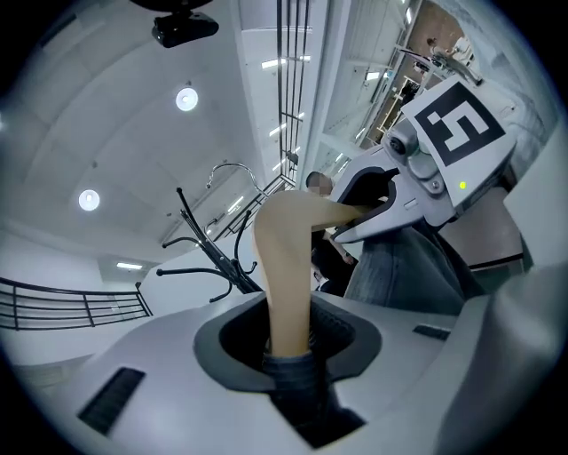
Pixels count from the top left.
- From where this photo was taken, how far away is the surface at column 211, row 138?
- About 3.683 m.
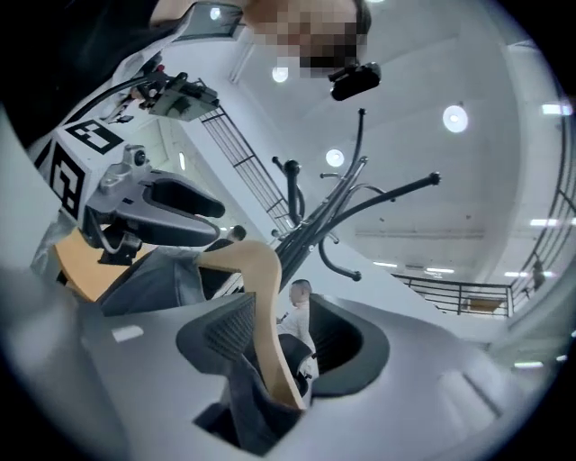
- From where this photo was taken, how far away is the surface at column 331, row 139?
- About 3.840 m.
